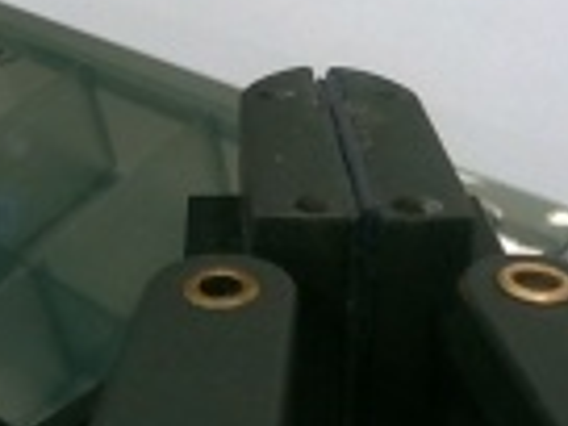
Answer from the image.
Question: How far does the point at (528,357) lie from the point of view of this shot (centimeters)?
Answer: The depth of the point at (528,357) is 6.5 centimeters.

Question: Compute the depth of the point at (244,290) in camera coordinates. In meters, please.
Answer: In this image, the depth of the point at (244,290) is roughly 0.076 meters.

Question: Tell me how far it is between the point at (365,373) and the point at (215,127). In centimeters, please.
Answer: A straight line from the point at (365,373) to the point at (215,127) would be 15.7 centimeters long.

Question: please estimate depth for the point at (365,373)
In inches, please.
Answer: In camera coordinates, the point at (365,373) has a depth of 3.3 inches.

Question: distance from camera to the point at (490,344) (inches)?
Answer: The distance from the camera to the point at (490,344) is 2.7 inches.

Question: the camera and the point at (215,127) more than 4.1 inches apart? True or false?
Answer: true

